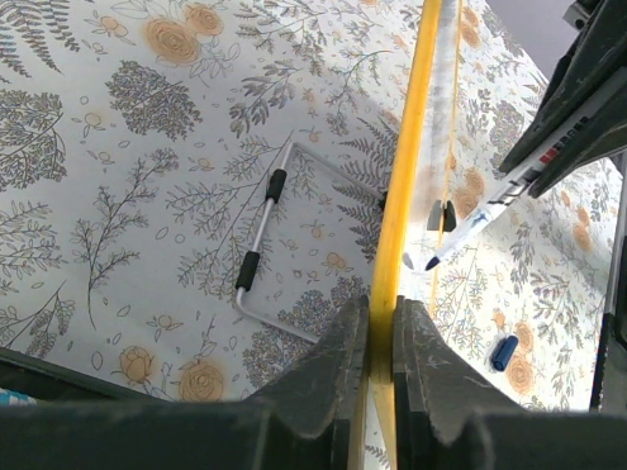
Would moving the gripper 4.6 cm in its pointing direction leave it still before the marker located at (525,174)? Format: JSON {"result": true}
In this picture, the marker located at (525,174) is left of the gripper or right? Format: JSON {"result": "right"}
